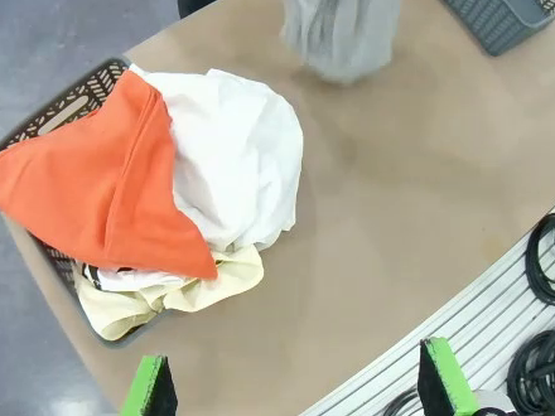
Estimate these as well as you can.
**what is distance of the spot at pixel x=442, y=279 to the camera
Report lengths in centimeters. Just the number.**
64.0

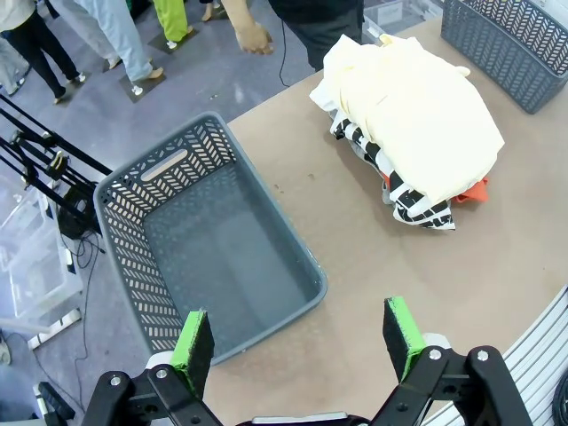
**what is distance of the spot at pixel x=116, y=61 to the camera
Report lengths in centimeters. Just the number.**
214.8

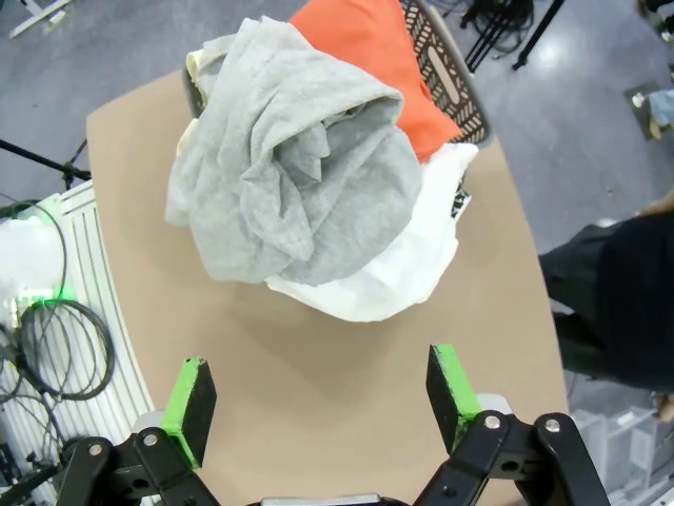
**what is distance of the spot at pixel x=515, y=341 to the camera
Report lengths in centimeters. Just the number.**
50.2

